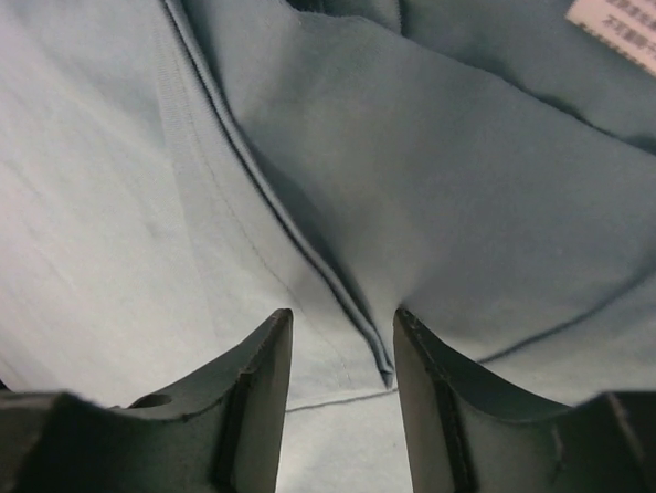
To set a cup down right next to the white care label near x=649, y=28, which side of the image should it go on, left or right?
Answer: Right
Moving the cloth near x=213, y=160 away from the photo's centre by pushing: which side is the pusher on, left or right?
Answer: Right
